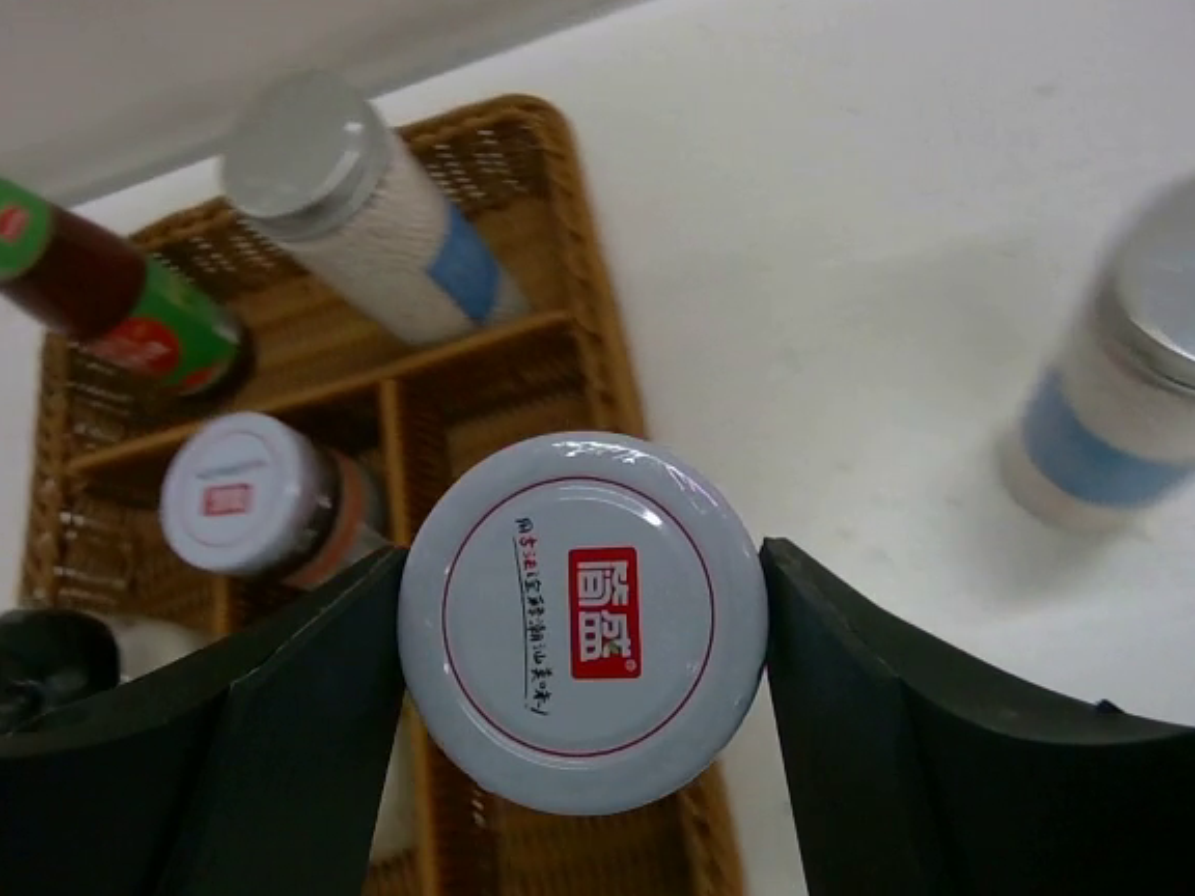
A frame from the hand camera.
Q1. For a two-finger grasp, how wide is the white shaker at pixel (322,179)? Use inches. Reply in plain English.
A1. 2.1 in, roughly.

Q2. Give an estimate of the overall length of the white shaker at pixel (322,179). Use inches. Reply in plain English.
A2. Probably 4.7 in.

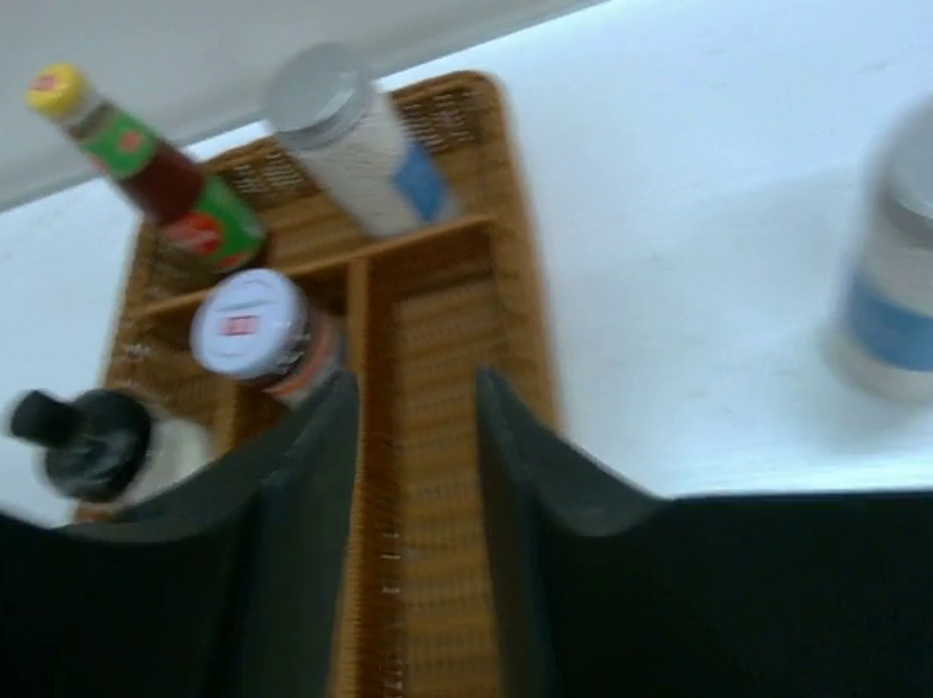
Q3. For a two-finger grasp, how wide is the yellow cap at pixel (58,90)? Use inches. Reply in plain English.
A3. 1.2 in, roughly.

